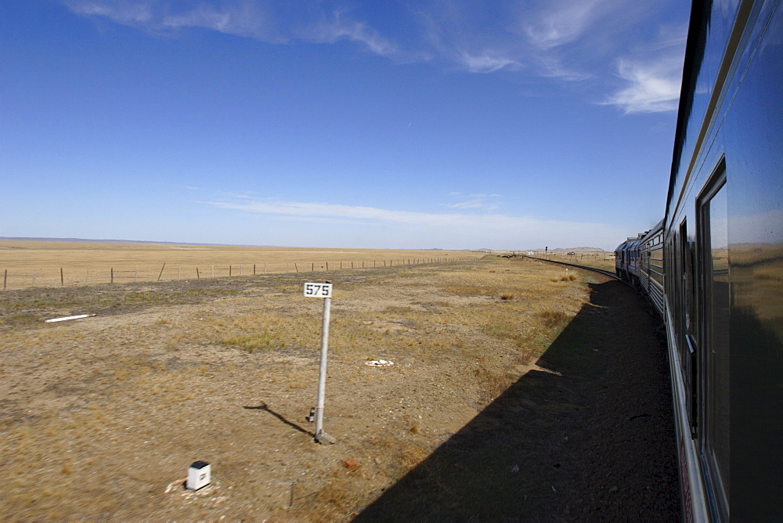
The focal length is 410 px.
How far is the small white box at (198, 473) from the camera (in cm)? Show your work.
Endpoints: (197, 460), (197, 490)
True span ≈ 33.2 cm
Apparent span = 490 - 460 = 30 px
Depth = focal length * true span / apparent span = 410 * 33.2 / 30 = 453.7 cm
